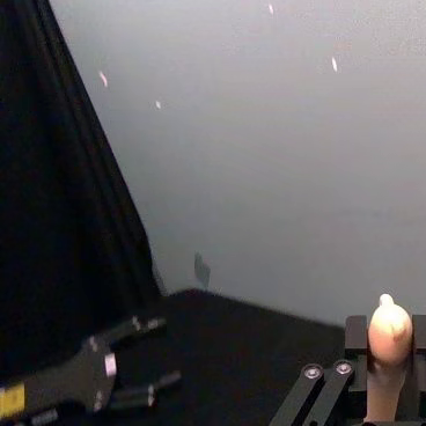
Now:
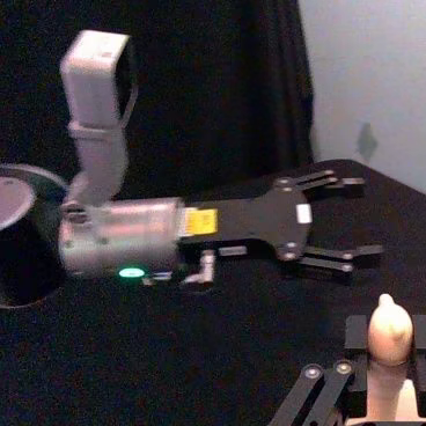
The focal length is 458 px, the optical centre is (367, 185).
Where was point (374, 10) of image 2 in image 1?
[179, 160]
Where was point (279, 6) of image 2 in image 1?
[96, 164]
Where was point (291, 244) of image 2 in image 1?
[99, 396]
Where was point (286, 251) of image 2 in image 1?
[94, 403]
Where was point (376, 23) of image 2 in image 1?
[183, 170]
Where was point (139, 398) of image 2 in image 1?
out of view
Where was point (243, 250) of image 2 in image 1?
[55, 414]
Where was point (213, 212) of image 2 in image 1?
[22, 389]
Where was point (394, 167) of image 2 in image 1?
[228, 287]
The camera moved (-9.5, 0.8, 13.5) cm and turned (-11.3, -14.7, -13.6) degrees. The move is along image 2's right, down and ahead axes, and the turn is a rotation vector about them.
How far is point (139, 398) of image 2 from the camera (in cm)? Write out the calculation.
Match in image 1: out of view, so can't triangulate
Depth by eye ~ 35.5 cm
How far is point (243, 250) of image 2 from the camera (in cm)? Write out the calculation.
Match in image 1: (55, 414)
Lens distortion: too large to triangulate
Depth by eye ~ 34.0 cm
